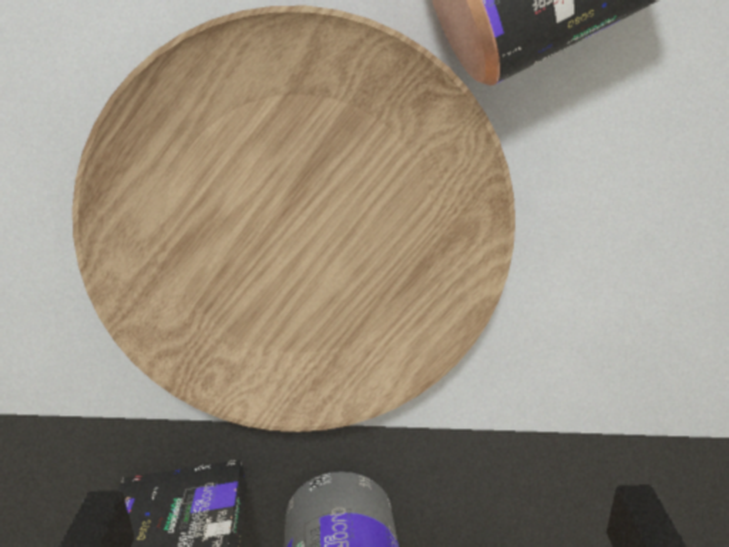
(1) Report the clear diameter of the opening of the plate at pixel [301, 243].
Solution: About 23.5 cm.
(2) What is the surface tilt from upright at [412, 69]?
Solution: About 58°.
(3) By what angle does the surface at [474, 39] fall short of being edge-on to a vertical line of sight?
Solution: About 1°.
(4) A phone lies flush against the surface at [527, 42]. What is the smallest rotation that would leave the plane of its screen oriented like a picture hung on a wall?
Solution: About 52°.
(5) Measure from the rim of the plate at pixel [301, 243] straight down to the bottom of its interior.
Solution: About 2.2 cm.
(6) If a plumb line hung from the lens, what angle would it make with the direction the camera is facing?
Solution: About 20°.
